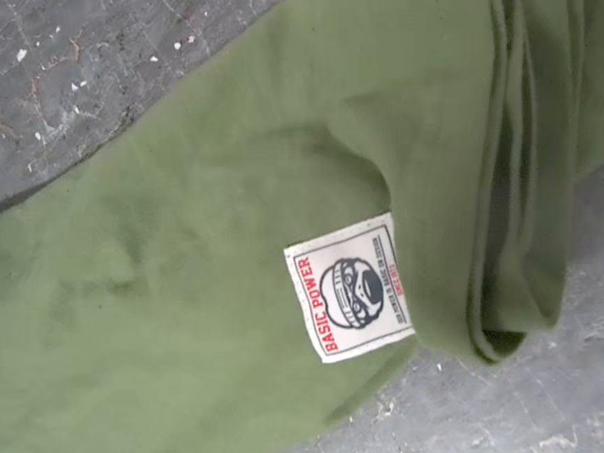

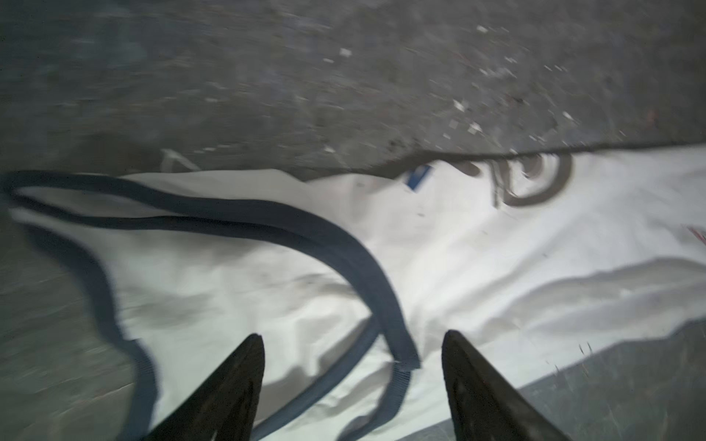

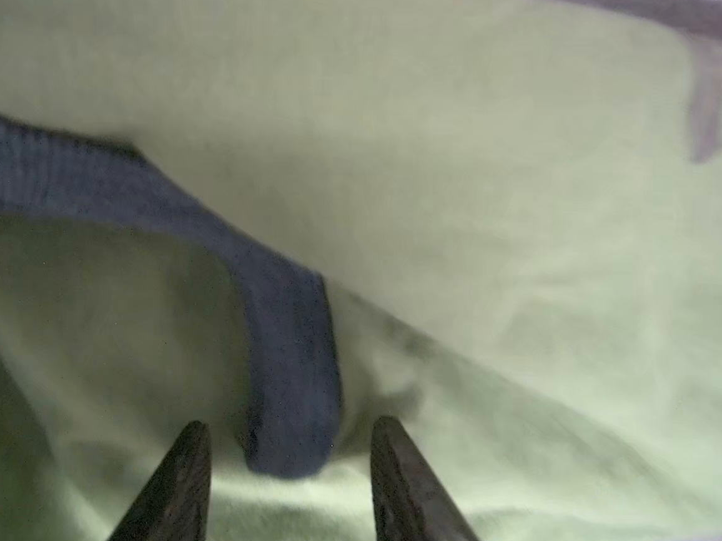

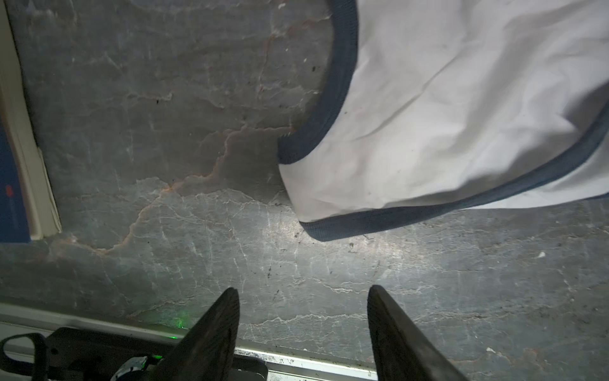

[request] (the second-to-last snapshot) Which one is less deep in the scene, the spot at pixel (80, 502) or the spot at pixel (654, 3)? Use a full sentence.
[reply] Of the spot at pixel (80, 502) and the spot at pixel (654, 3), the shallower in depth is the spot at pixel (80, 502).
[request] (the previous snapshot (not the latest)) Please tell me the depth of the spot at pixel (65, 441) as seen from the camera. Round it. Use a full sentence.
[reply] In camera coordinates, the spot at pixel (65, 441) has a depth of 3 inches.
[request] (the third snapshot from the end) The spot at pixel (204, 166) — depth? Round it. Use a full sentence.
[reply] The camera is separated from the spot at pixel (204, 166) by 7 inches.
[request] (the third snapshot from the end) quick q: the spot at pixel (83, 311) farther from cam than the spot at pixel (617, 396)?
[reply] No.
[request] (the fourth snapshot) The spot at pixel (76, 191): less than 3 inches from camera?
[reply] No.
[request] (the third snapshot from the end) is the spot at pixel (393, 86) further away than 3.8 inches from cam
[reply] Yes.
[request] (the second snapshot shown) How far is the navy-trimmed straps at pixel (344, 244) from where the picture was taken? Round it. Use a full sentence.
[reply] From the lens, the navy-trimmed straps at pixel (344, 244) are about 8 inches away.
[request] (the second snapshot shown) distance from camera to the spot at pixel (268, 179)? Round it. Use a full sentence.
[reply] The spot at pixel (268, 179) is at a depth of 8 inches.
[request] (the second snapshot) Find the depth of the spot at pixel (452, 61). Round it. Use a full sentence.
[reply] Along the camera's viewing axis, the spot at pixel (452, 61) is 9 inches out.
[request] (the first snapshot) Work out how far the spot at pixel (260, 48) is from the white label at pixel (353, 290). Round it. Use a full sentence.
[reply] The actual distance between the spot at pixel (260, 48) and the white label at pixel (353, 290) is close to 4 inches.
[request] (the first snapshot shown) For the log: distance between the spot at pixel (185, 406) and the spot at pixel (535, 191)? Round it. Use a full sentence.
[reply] distance from the spot at pixel (185, 406) to the spot at pixel (535, 191) is roughly 6 inches
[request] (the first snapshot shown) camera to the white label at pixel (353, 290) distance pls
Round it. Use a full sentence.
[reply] The photo places the white label at pixel (353, 290) at a depth of 6 inches.
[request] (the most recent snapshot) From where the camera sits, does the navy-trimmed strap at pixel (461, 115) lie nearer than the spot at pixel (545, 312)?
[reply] Yes.
